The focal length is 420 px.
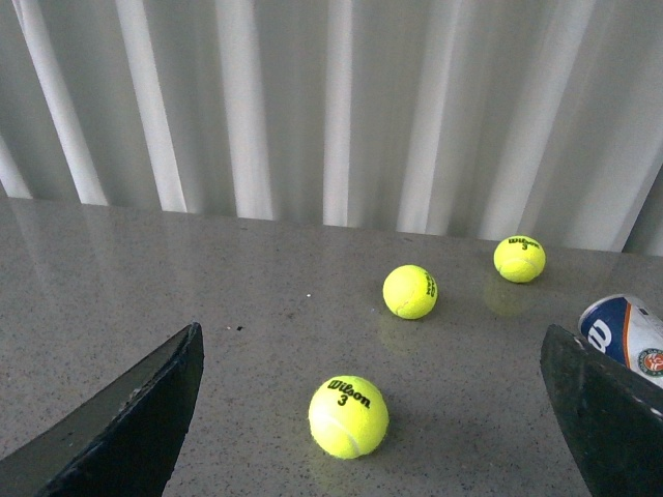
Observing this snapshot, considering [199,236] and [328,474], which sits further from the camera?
[199,236]

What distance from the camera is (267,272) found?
59.1cm

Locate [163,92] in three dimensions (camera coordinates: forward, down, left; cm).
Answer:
(62.5, -24.6, 25.6)

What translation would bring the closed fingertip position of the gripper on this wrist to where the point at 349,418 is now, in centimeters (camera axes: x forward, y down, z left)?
(22.3, 10.8, -0.6)

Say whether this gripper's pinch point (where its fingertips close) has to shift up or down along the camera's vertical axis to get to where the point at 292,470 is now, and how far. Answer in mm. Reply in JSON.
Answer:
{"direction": "down", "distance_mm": 158}

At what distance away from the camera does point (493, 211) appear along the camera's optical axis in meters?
0.685

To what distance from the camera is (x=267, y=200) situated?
712mm

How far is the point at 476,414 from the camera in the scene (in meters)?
0.397

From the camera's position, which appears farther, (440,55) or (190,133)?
(190,133)

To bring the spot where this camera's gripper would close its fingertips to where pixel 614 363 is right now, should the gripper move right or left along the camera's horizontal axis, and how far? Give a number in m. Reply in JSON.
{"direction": "right", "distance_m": 0.049}

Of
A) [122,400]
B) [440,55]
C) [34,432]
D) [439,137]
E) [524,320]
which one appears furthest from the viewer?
[439,137]

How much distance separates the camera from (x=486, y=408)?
404 millimetres

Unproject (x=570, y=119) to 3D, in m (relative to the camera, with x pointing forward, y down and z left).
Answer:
(0.599, -0.197, -0.350)

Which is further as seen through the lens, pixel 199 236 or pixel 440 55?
pixel 199 236

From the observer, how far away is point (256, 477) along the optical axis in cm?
33.4

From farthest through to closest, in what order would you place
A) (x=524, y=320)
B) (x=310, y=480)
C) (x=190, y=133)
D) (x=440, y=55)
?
(x=190, y=133) → (x=440, y=55) → (x=524, y=320) → (x=310, y=480)

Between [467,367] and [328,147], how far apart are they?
1.275ft

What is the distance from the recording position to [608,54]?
0.553 meters

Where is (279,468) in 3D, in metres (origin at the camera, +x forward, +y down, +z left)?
(0.341, 0.178, 0.043)

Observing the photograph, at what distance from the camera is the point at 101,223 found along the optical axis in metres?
0.699

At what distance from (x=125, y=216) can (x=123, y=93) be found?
0.204 m

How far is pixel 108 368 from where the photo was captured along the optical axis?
16.76 inches

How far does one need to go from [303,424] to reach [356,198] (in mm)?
411

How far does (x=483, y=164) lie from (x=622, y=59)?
218 mm

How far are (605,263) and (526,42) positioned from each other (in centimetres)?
37.1

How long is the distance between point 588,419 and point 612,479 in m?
0.011

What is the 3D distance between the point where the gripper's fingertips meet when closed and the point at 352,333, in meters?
0.393
